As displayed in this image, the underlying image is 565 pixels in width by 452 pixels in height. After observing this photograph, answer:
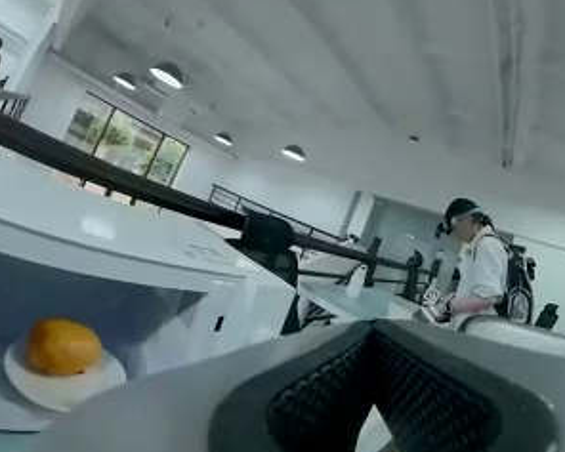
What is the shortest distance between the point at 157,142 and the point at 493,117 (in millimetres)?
6287

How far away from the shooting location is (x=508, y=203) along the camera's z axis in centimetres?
394.8

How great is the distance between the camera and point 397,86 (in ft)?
11.821

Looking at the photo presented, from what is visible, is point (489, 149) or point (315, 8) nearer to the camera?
point (315, 8)

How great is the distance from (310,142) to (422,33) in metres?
3.695

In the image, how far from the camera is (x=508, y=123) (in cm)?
294.6

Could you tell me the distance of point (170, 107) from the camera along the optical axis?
580.1 centimetres

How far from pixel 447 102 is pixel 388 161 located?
186.7 centimetres

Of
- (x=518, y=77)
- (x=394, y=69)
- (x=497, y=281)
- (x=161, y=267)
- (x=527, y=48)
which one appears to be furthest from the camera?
(x=394, y=69)

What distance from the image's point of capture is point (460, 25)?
2.096 m

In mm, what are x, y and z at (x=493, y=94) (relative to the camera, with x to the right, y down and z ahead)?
(2584, -1643, 2730)

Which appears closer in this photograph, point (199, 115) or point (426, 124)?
point (426, 124)

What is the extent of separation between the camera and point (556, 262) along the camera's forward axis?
340.2 cm

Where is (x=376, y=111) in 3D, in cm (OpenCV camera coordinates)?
(155.3, -195.9, 447.7)

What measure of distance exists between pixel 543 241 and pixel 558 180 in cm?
116.9

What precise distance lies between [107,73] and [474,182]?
7149mm

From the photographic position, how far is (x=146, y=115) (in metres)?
5.828

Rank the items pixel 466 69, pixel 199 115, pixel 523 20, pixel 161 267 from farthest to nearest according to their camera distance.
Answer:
pixel 199 115 → pixel 466 69 → pixel 523 20 → pixel 161 267

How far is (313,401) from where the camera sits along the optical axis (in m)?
0.080

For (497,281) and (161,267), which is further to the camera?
(497,281)

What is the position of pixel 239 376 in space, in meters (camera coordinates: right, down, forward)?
(-0.013, 0.041, 0.078)

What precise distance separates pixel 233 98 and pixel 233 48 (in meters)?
1.584

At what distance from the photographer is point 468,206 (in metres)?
1.286
